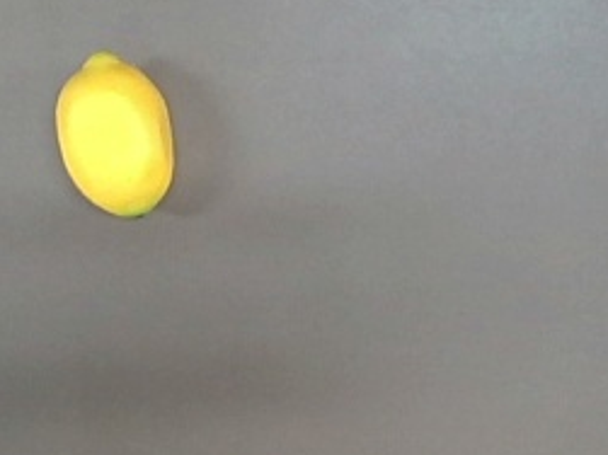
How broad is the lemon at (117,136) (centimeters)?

6.2

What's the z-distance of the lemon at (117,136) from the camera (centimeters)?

50.2

